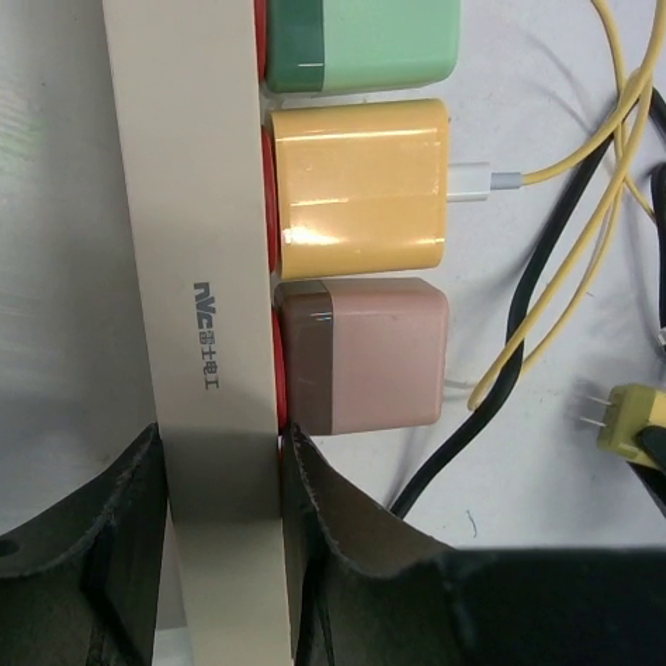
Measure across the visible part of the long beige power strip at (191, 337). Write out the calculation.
True span ≈ 2.7 cm
Endpoints: (146, 340), (270, 332)
Apparent span = √((270 - 146)² + (340 - 332)²) = 124 px
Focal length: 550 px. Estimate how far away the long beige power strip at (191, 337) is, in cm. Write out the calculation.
Depth = focal length · true span / apparent span = 550 · 2.7 / 124 = 12.0 cm
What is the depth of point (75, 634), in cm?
6.5
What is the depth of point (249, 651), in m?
0.151
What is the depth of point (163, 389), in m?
0.123
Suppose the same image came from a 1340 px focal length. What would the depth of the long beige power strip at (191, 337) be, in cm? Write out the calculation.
Depth = focal length · true span / apparent span = 1340 · 2.7 / 124 = 29.2 cm
